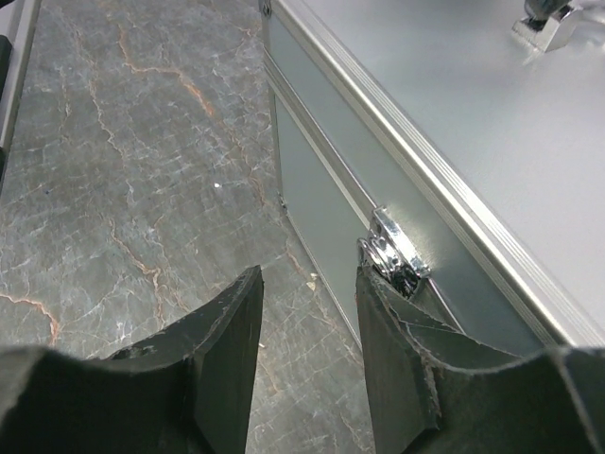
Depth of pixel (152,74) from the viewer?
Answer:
39.3 centimetres
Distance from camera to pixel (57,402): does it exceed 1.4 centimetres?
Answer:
yes
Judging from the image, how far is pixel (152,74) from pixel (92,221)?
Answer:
17.2 centimetres
